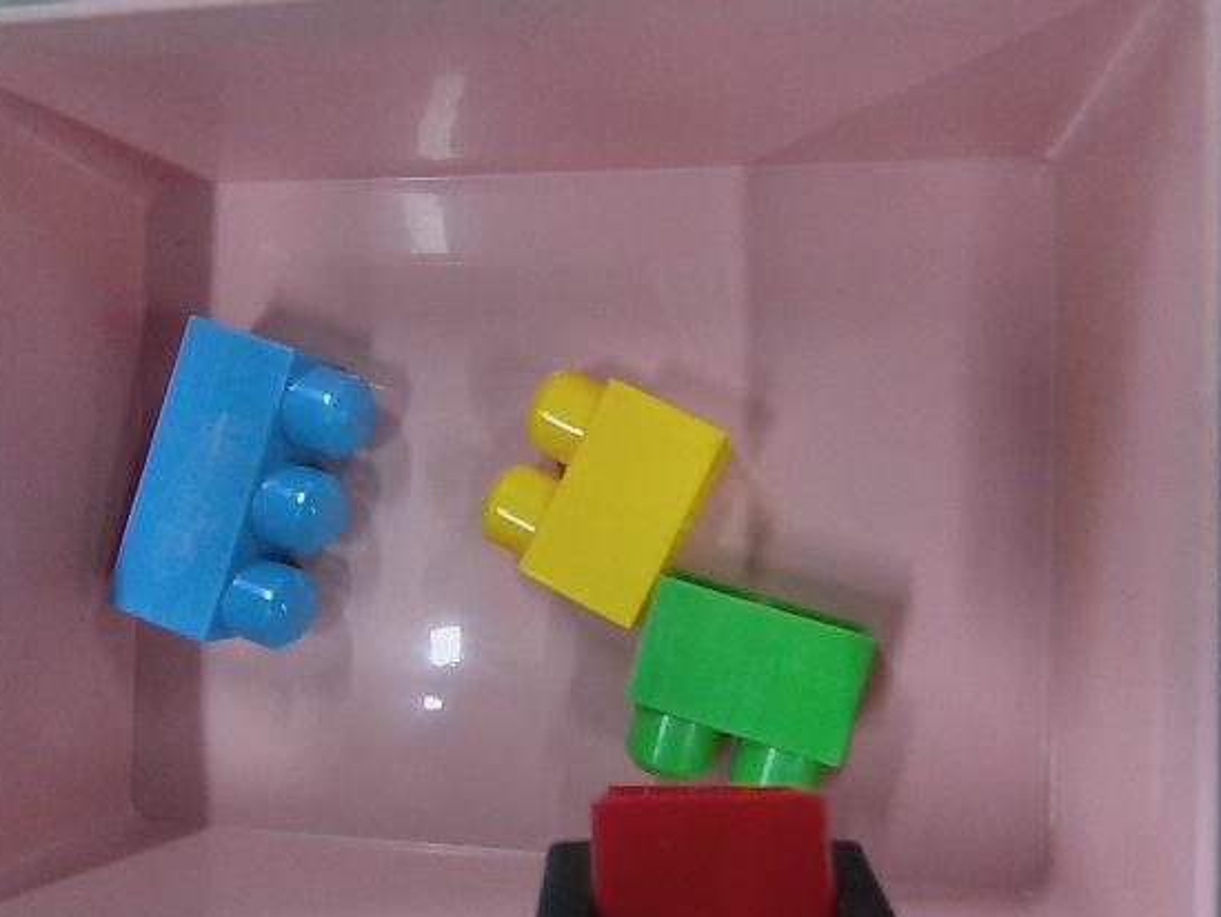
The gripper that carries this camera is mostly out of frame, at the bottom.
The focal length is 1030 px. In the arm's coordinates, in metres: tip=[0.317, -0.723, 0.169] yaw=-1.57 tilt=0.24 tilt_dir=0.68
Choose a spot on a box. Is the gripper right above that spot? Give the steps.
Box: at (906, 243)
Going straight down, the gripper lands at: (704, 906)
Error right in the picture ≈ 0.052 m
Error up in the picture ≈ 0.158 m
Picture right, in the arm's axes = (cos(yaw), sin(yaw)) = (cos(-1.57), sin(-1.57)) = (0.001, -1.000)
Picture up, in the arm's axes = (-sin(yaw), cos(yaw)) = (1.000, 0.001)
Move = error right × picture right + error up × picture up = 0.052 × (0.001, -1.000) + 0.158 × (1.000, 0.001) = (0.158, -0.052) m
Goal = tip + move = (0.317, -0.723) + (0.158, -0.052) = (0.475, -0.775) m
Distance to move = √(0.158² + (-0.052)²) = 0.166 m
Lined up (within 0.02 m)? 0.166 ≥ 0.02, so no
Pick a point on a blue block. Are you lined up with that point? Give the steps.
Blue block: at (236, 500)
Going straight down, the gripper lands at: (704, 906)
Error right in the picture ≈ -0.152 m
Error up in the picture ≈ 0.084 m
Picture right, in the arm's axes = (cos(yaw), sin(yaw)) = (cos(-1.57), sin(-1.57)) = (0.001, -1.000)
Picture up, in the arm's axes = (-sin(yaw), cos(yaw)) = (1.000, 0.001)
Move = error right × picture right + error up × picture up = -0.152 × (0.001, -1.000) + 0.084 × (1.000, 0.001) = (0.084, 0.152) m
Goal = tip + move = (0.317, -0.723) + (0.084, 0.152) = (0.401, -0.571) m
Distance to move = √(0.084² + 0.152²) = 0.174 m
Lined up (within 0.02 m)? 0.174 ≥ 0.02, so no
